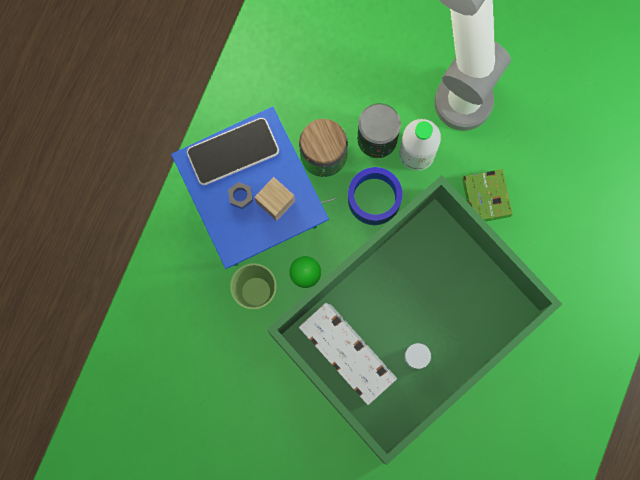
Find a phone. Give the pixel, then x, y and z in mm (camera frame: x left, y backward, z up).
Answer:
[232, 151], at (151, -1944, 152)

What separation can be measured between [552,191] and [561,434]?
0.436 metres

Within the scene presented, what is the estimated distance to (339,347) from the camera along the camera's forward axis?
75.20 inches

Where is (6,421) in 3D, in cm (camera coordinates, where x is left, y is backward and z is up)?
(72.1, -259.8, -41.8)

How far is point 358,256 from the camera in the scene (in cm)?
191.8

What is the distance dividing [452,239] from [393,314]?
174mm

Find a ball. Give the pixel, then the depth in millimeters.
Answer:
[305, 272], 1978 millimeters

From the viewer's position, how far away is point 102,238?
2.670 m

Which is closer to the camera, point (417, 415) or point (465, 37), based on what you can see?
point (465, 37)

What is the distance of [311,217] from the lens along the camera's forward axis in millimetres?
1930

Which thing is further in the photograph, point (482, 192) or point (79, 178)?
point (79, 178)

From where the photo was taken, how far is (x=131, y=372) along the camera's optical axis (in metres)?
2.007

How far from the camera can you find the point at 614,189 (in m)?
2.056

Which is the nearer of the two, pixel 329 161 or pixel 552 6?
pixel 329 161

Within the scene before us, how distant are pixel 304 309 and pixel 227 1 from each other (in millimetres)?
1096

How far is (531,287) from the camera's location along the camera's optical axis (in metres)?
1.940

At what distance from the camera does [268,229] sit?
6.324ft

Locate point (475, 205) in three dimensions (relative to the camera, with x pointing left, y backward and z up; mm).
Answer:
(-279, -2026, 62)

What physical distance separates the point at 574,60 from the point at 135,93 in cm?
111.6
